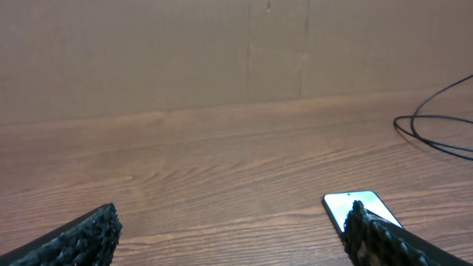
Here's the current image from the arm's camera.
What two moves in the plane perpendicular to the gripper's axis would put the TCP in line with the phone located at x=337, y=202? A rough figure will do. right 13 centimeters; down 15 centimeters
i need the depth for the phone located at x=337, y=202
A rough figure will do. around 32 centimeters
